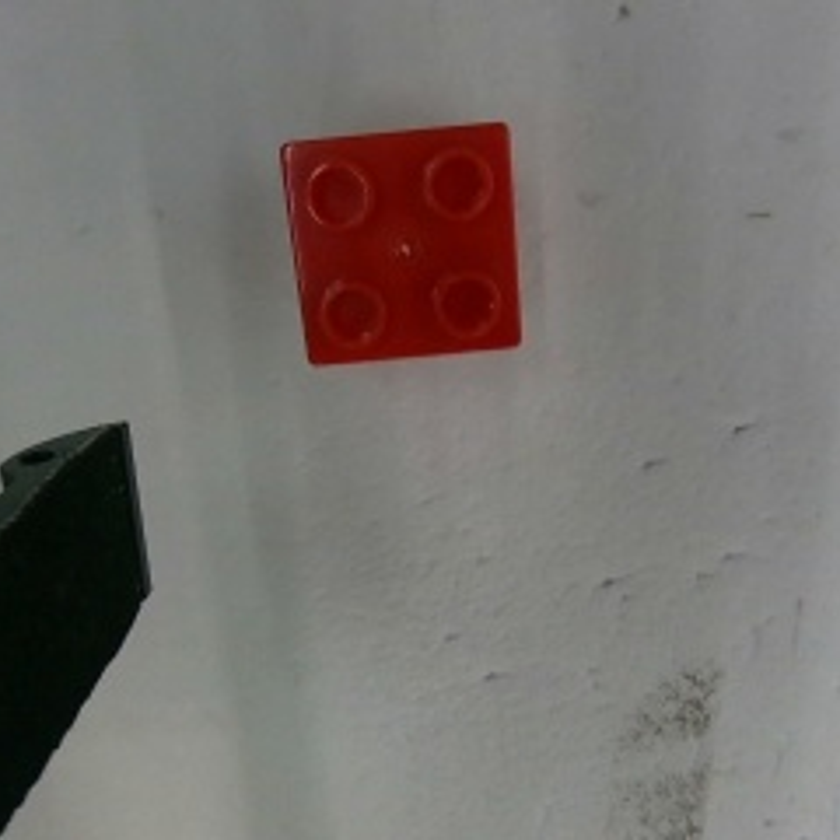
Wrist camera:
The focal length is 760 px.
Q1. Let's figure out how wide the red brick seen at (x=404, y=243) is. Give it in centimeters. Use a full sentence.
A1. The width across the red brick seen at (x=404, y=243) works out to 3.0 cm.

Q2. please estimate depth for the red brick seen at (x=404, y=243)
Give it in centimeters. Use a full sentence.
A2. Seen from the camera, the red brick seen at (x=404, y=243) lies at a depth of 10.4 cm.

